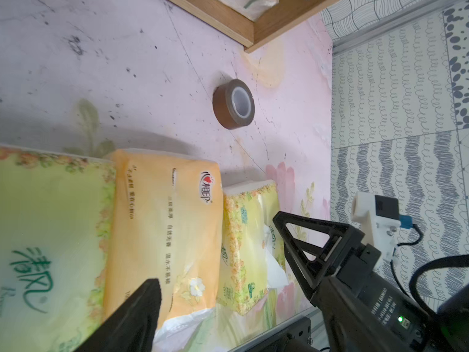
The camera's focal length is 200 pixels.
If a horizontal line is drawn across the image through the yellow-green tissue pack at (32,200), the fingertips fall below it.
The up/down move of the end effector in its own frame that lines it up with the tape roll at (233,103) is 4.6 cm up.
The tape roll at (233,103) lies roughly 20.9 cm from the fingertips.
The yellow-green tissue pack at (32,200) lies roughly 11.1 cm from the fingertips.
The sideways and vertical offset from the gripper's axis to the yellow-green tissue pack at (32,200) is 10.4 cm left and 3.1 cm up.
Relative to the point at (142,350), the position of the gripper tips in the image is higher.
